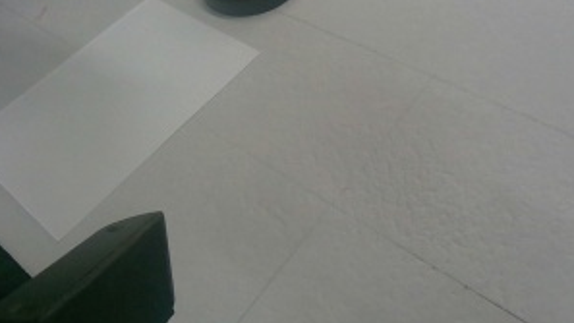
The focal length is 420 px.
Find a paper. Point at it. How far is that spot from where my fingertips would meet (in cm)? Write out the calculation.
Where the fingertips would meet: at (370, 224), depth: about 11.2 cm
Paper: at (111, 109), depth: about 24.1 cm
Ahead = object depth - fingertip depth = 24.1 - 11.2 = 12.9 cm
Right of the fingertips: about -13.9 cm
Down from the fingertips: about -5.9 cm
Straight-line distance = sqrt(ahead^2 + right^2 + down^2) = sqrt(12.9^2 + (-13.9)^2 + (-5.9)^2) = 19.9 cm
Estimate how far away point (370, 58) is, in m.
0.236
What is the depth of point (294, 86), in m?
0.233
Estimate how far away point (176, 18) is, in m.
0.272
